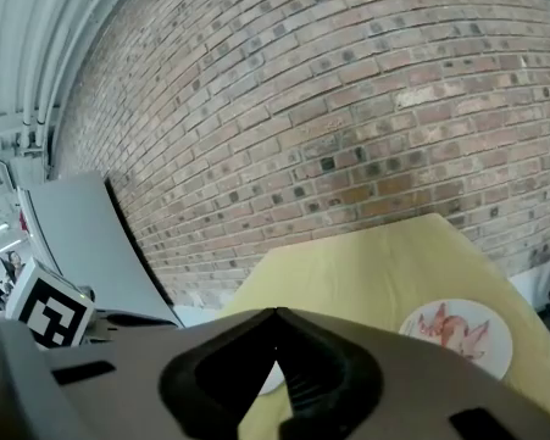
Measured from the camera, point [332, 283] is 39.8 cm away.
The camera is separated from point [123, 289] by 98.8 cm.
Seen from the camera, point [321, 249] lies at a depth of 57.7 cm.
